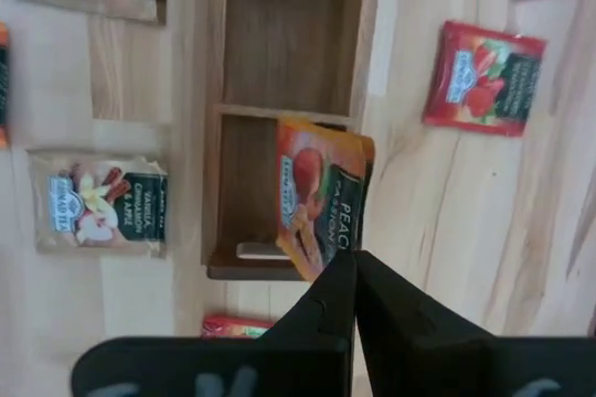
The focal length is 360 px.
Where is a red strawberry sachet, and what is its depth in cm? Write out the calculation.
Location: (483, 87)
Edges: (473, 130), (495, 31)
Span in the image = √((495 − 473)² + (130 − 31)²) = 101 px
Real span ≈ 6.5 cm
Distance from the camera = focal length × real span ÷ span in the image = 360 × 6.5 ÷ 101 = 23.2 cm
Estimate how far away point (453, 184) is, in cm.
25.7
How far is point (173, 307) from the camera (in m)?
0.242
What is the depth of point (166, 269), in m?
0.234
